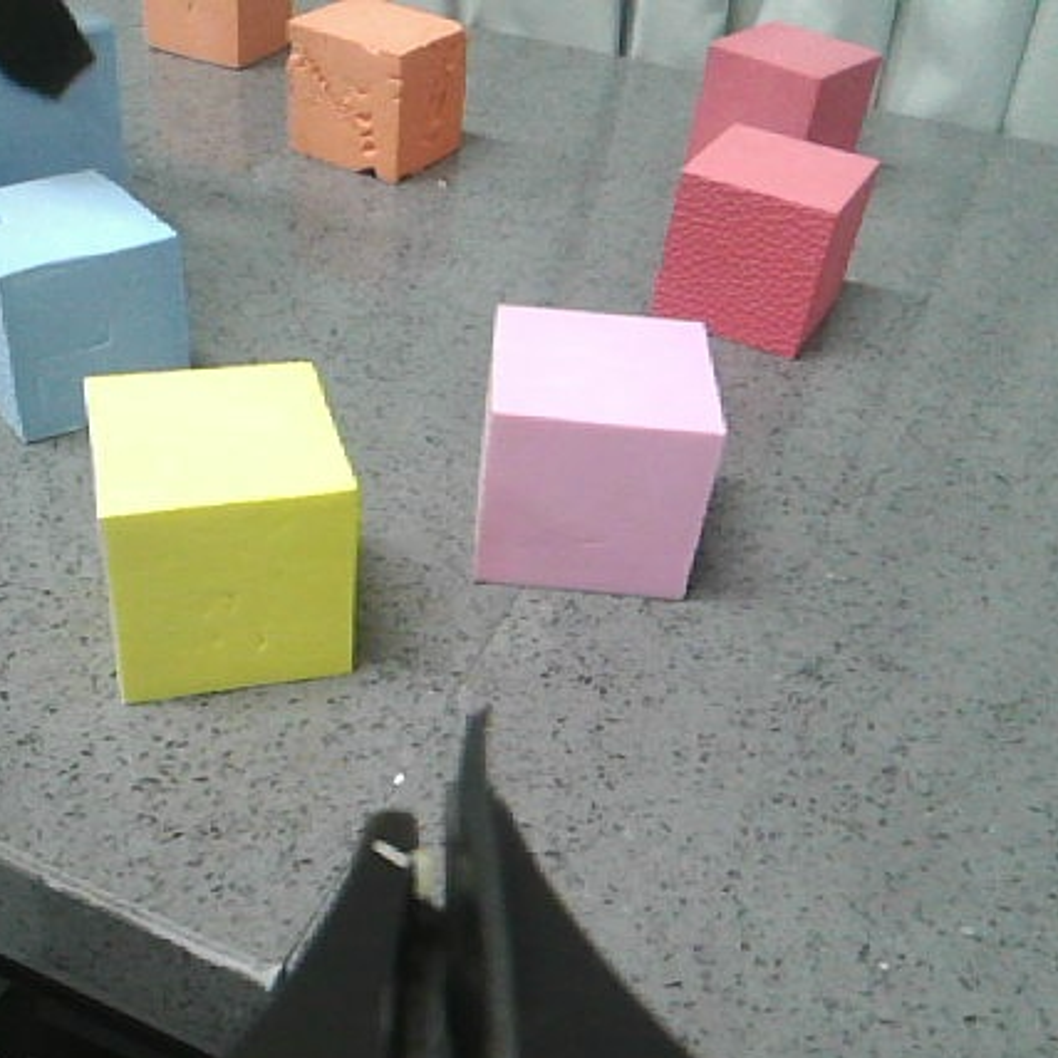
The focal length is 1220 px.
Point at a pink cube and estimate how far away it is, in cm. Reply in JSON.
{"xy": [605, 410], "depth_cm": 32.5}
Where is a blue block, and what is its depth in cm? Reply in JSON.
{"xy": [60, 278], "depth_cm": 37.2}
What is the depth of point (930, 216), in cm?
59.1
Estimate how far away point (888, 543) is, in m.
0.39
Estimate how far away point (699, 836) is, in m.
0.29
